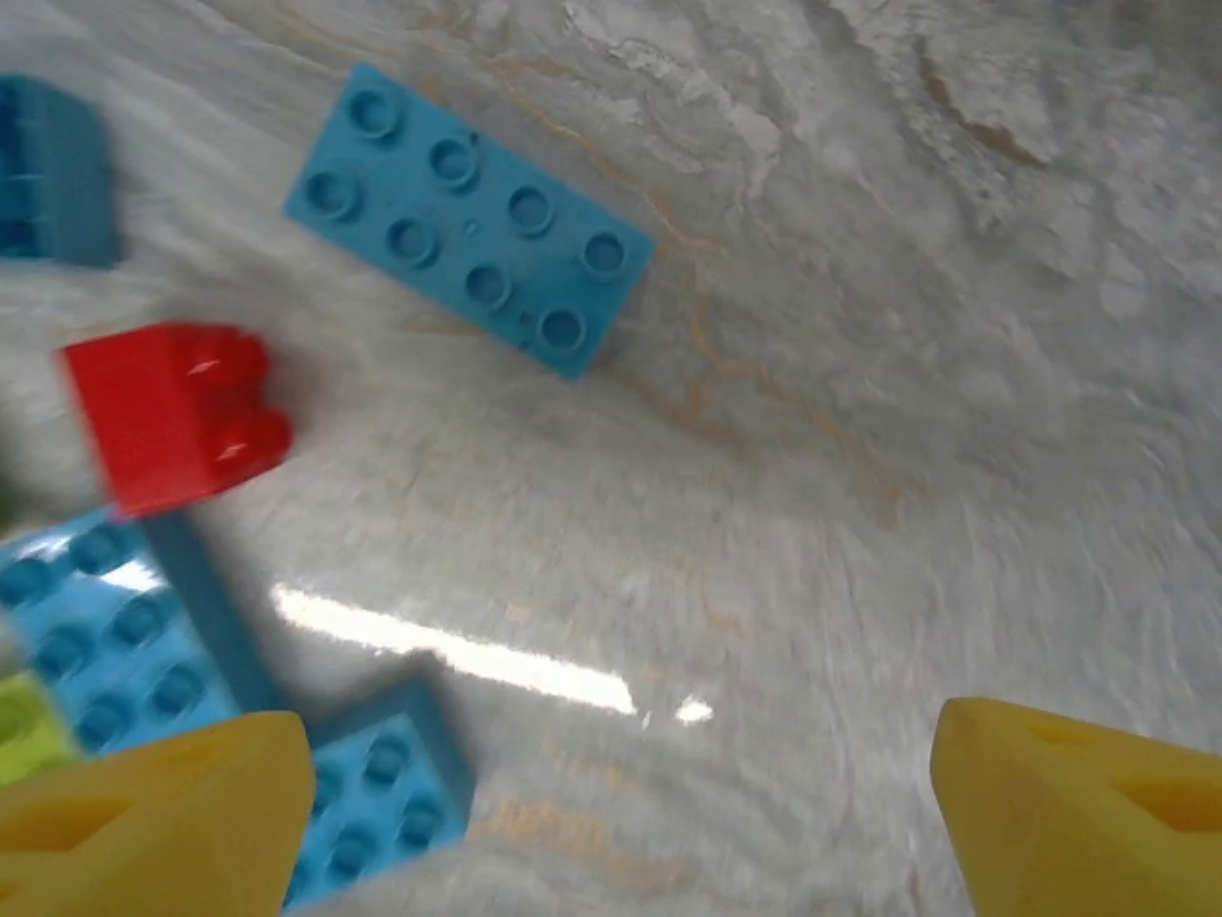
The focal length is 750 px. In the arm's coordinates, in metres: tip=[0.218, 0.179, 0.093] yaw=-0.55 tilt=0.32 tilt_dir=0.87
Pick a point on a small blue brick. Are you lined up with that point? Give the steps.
Small blue brick: pixel (107, 629)
Where the gripper would land: (602, 572)
Offset right in the picture ≈ -0.098 m
Offset up in the picture ≈ -0.001 m
Picture right, in the arm's axes = (cos(yaw), sin(yaw)) = (cos(-0.55), sin(-0.55)) = (0.853, -0.523)
Picture up, in the arm's axes = (-sin(yaw), cos(yaw)) = (0.523, 0.853)
Move = offset right × picture right + offset up × picture up = -0.098 × (0.853, -0.523) + (-0.001) × (0.523, 0.853) = (-0.084, 0.050) m
Goal = tip + move = (0.218, 0.179) + (-0.084, 0.050) = (0.134, 0.229) m
Length of the move = √((-0.084)² + 0.050²) = 0.098 m
Lined up (within 0.02 m)? 0.098 ≥ 0.02, so no
